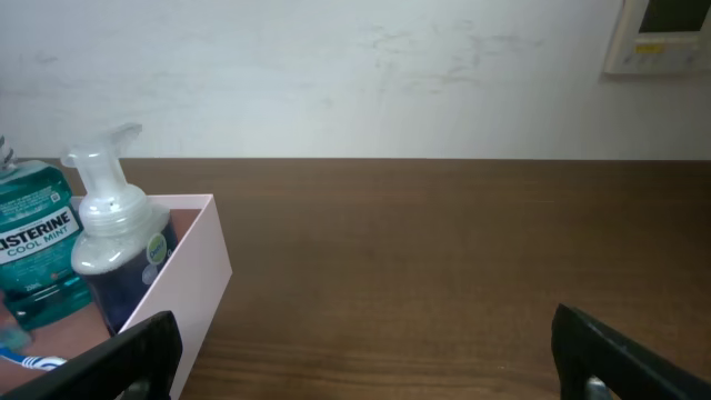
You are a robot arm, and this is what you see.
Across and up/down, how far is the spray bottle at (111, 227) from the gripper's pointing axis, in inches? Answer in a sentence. To line the gripper up with the spray bottle at (111, 227) in its own frame, it should move 6.5 inches left and 1.9 inches down.
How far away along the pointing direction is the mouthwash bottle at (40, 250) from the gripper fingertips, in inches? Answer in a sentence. The approach-axis offset between the TCP and the mouthwash bottle at (40, 250) is 7.0 inches.
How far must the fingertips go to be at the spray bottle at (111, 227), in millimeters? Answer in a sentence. The spray bottle at (111, 227) sits 223 millimeters from the gripper's fingertips.
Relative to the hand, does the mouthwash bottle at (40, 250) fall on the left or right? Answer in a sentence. To grasp the mouthwash bottle at (40, 250), the jaws have to slide left.
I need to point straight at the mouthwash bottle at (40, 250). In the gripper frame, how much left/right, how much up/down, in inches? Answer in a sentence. To line the gripper up with the mouthwash bottle at (40, 250) in its own frame, it should move 10.2 inches left and 3.6 inches down.
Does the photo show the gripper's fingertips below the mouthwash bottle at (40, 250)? Yes.
